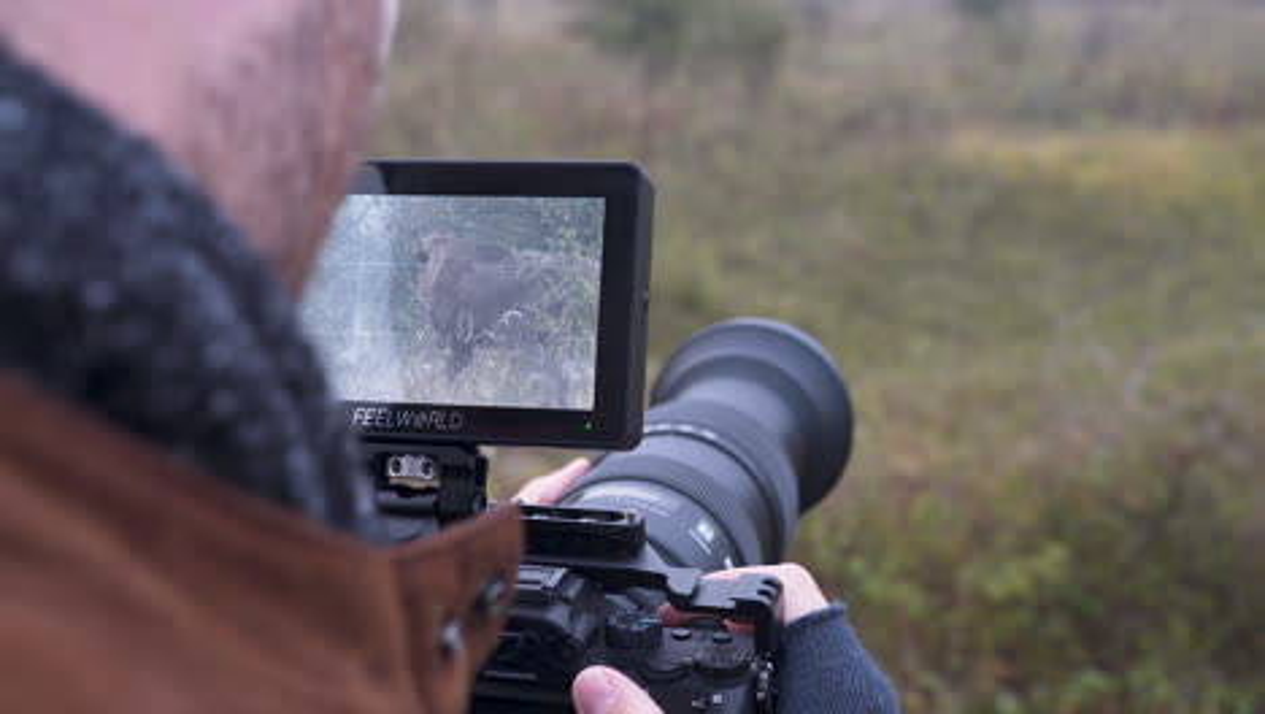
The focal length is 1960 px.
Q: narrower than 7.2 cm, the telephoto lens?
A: No
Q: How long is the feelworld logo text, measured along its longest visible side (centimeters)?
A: 3.7
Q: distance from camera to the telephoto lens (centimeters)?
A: 82.4
